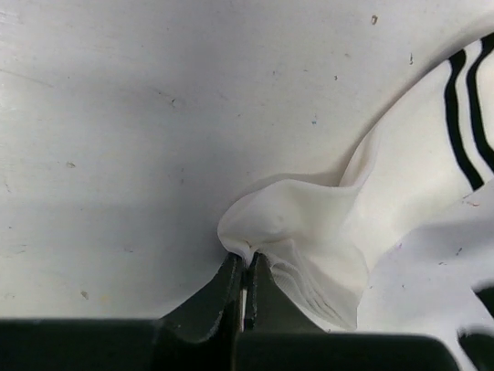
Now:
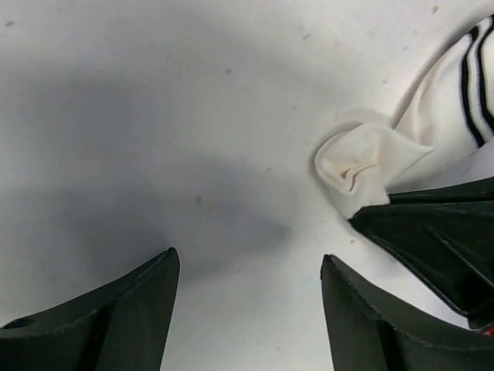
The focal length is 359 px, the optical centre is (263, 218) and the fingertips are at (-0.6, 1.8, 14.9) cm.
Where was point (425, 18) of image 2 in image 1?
[360, 33]
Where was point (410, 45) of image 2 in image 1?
[343, 72]
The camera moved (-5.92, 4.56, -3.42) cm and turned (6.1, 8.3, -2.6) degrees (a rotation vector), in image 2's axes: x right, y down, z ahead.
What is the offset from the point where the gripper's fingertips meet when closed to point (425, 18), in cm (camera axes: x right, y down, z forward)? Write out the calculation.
Match in image 1: (360, 33)
Lens distortion: small
Corrected for the turn = (360, 33) rotated by (-6.1, -8.3, 2.6) degrees = (310, 86)
Parallax in x = 310 − 425 = -115 px
Pixels from centre = 310 − 263 = 47 px
Depth = (focal length × move right − pixels from centre × move ahead) ÷ parallax = (359 × (-5.92) − 47 × (-3.42)) ÷ (-115) = (-2125.28 − (-160.74)) ÷ (-115) = -1964.54 ÷ (-115) = 17.1 cm
Right of the camera = (x − centre x) × depth ÷ focal length = (425 − 263) × 17.1 ÷ 359 = 7.7 cm
Down from the camera = (y − centre y) × depth ÷ focal length = (18 − 218) × 17.1 ÷ 359 = -9.5 cm
Offset = (right, down, depth) − fingertips = (7.7, -9.5, 17.1) − (-0.6, 1.8, 14.9) = (8.3, -11.3, 2.2) cm
Would closing now pinch that exact spot? no
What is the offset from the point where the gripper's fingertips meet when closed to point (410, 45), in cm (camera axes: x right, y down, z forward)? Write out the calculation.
Match in image 1: (343, 72)
Lens distortion: small
Corrected for the turn = (343, 72) rotated by (-6.1, -8.3, 2.6) degrees = (293, 120)
Parallax in x = 293 − 410 = -117 px
Pixels from centre = 293 − 263 = 30 px
Depth = (focal length × move right − pixels from centre × move ahead) ÷ parallax = (359 × (-5.92) − 30 × (-3.42)) ÷ (-117) = (-2125.28 − (-102.6)) ÷ (-117) = -2022.68 ÷ (-117) = 17.3 cm
Right of the camera = (x − centre x) × depth ÷ focal length = (410 − 263) × 17.3 ÷ 359 = 7.1 cm
Down from the camera = (y − centre y) × depth ÷ focal length = (45 − 218) × 17.3 ÷ 359 = -8.3 cm
Offset = (right, down, depth) − fingertips = (7.1, -8.3, 17.3) − (-0.6, 1.8, 14.9) = (7.7, -10.1, 2.4) cm
Would closing now pinch that exact spot? no
